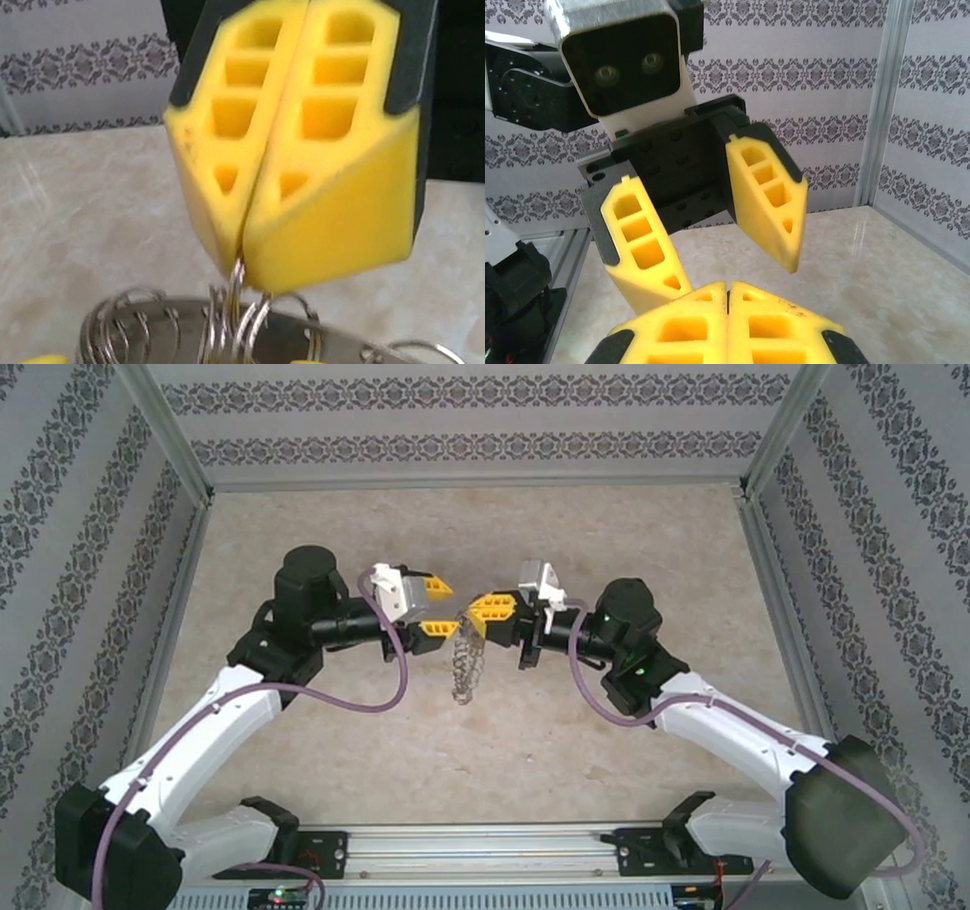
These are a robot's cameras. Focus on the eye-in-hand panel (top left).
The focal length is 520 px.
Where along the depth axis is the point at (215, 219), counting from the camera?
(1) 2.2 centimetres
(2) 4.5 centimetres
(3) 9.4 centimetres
3
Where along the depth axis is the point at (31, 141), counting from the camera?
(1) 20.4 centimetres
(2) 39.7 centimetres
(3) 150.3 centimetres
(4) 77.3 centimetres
4
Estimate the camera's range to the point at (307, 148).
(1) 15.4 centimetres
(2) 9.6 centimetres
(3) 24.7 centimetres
2
